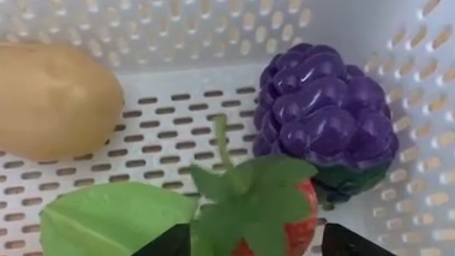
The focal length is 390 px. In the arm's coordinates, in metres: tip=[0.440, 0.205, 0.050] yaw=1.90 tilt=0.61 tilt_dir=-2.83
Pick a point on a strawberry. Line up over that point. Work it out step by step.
Strawberry: at (274, 214)
Spot straight below the gripper: (258, 242)
Offset right in the image ~ 0.005 m
Offset up in the image ~ 0.008 m
Image right, in the arm's axes = (cos(yaw), sin(yaw)) = (cos(1.90), sin(1.90)) = (-0.323, 0.946)
Image up, in the arm's axes = (-sin(yaw), cos(yaw)) = (-0.946, -0.323)
Move = offset right * image right + offset up * image up = 0.005 * (-0.323, 0.946) + 0.008 * (-0.946, -0.323) = (-0.009, 0.002) m
New position = tip + move = (0.440, 0.205) + (-0.009, 0.002) = (0.431, 0.207) m
Distance to move = sqrt((-0.009)**2 + 0.002**2) = 0.009 m
Lined up already (within 0.02 m)? 0.009 < 0.02, so yes
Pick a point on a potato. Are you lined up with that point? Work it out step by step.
Potato: at (37, 100)
Spot straight below the gripper: (258, 242)
Offset right in the image ~ -0.072 m
Offset up in the image ~ 0.048 m
Image right, in the arm's axes = (cos(yaw), sin(yaw)) = (cos(1.90), sin(1.90)) = (-0.323, 0.946)
Image up, in the arm's axes = (-sin(yaw), cos(yaw)) = (-0.946, -0.323)
Move = offset right * image right + offset up * image up = -0.072 * (-0.323, 0.946) + 0.048 * (-0.946, -0.323) = (-0.022, -0.084) m
New position = tip + move = (0.440, 0.205) + (-0.022, -0.084) = (0.418, 0.121) m
Distance to move = sqrt((-0.022)**2 + (-0.084)**2) = 0.087 m
Lined up (within 0.02 m)? 0.087 >= 0.02, so no
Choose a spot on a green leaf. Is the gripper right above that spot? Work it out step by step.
Green leaf: at (112, 232)
Spot straight below the gripper: (258, 242)
Offset right in the image ~ -0.045 m
Offset up in the image ~ 0.005 m
Image right, in the arm's axes = (cos(yaw), sin(yaw)) = (cos(1.90), sin(1.90)) = (-0.323, 0.946)
Image up, in the arm's axes = (-sin(yaw), cos(yaw)) = (-0.946, -0.323)
Move = offset right * image right + offset up * image up = -0.045 * (-0.323, 0.946) + 0.005 * (-0.946, -0.323) = (0.010, -0.044) m
New position = tip + move = (0.440, 0.205) + (0.010, -0.044) = (0.450, 0.161) m
Distance to move = sqrt(0.010**2 + (-0.044)**2) = 0.045 m
Lined up (within 0.02 m)? 0.045 >= 0.02, so no
